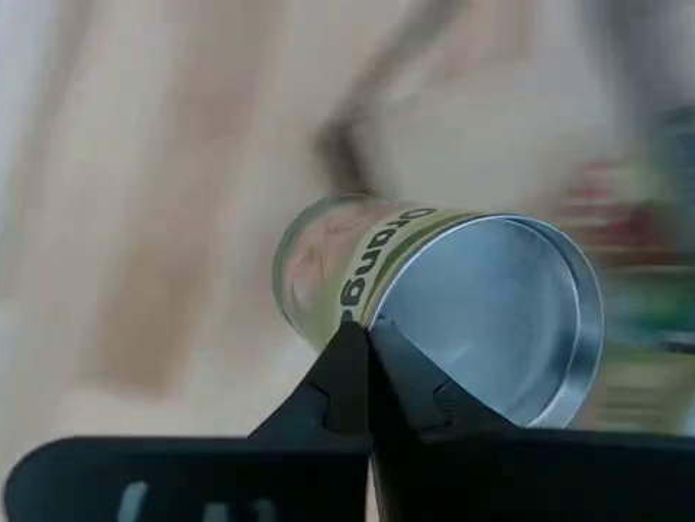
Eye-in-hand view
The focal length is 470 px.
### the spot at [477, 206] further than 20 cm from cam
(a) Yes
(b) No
(a)

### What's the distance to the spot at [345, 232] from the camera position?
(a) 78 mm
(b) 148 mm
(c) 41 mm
(b)

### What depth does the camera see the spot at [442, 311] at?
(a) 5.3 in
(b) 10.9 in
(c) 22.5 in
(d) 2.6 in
(a)

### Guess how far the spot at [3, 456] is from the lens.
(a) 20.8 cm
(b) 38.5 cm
(a)

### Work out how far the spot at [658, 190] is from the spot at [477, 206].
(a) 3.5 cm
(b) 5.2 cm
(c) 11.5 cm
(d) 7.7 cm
(c)

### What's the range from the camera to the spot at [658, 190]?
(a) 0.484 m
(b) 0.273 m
(b)

